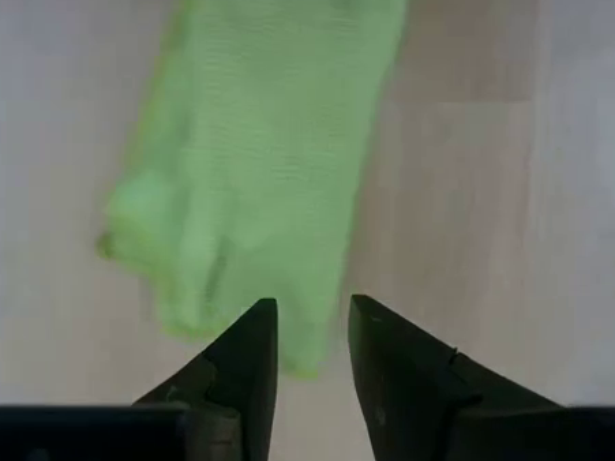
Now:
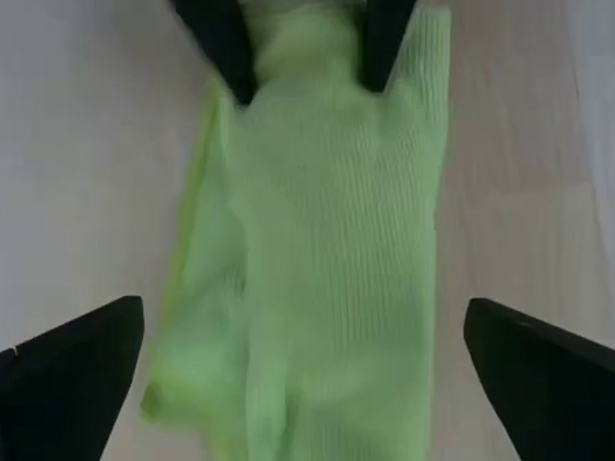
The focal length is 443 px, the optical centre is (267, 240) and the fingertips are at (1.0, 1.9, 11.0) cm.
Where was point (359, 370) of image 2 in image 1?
[284, 221]
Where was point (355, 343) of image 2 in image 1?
[282, 200]
